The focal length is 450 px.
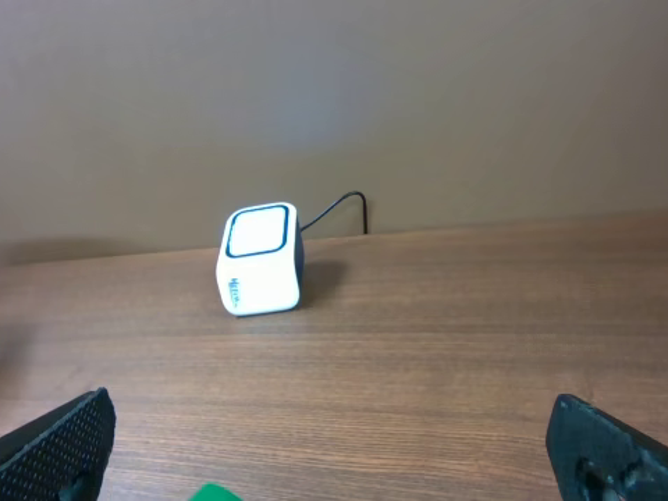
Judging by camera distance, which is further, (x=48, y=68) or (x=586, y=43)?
(x=48, y=68)

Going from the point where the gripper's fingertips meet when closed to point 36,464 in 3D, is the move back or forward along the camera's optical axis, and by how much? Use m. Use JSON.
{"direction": "back", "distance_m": 0.025}

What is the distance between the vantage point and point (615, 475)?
0.239 feet

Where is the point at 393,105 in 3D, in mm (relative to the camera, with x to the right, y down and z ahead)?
(73, -180, 557)

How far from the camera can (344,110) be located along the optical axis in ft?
1.880

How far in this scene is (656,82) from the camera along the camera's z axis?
19.19 inches

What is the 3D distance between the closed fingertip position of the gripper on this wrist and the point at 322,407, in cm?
28.0

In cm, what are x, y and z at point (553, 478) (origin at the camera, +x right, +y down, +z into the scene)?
(13.3, 13.8, 27.2)

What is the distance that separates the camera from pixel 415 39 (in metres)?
0.517

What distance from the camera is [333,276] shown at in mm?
553

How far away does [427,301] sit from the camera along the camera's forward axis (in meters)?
0.465

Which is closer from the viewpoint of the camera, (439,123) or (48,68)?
(439,123)

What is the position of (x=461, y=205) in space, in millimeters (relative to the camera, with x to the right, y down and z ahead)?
(169, -60, 600)

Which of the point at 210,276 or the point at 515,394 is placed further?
the point at 210,276

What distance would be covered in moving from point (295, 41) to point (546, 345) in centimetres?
43.6

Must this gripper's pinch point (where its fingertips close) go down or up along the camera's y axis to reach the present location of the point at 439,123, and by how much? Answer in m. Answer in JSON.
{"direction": "up", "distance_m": 0.191}

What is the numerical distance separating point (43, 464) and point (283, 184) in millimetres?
583

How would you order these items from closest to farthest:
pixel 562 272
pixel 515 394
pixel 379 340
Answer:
pixel 515 394, pixel 379 340, pixel 562 272

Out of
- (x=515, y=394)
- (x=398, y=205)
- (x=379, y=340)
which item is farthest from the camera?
(x=398, y=205)

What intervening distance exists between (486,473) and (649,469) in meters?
0.247

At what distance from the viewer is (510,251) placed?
1.723 ft

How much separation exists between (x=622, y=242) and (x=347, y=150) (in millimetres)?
341

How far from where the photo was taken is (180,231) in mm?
720

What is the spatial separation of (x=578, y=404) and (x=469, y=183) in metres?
0.527

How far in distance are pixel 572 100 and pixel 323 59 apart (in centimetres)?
29.4

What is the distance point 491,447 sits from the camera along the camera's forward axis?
298 mm

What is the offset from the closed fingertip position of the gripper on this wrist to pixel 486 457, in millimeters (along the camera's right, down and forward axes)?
(100, 100, 198)
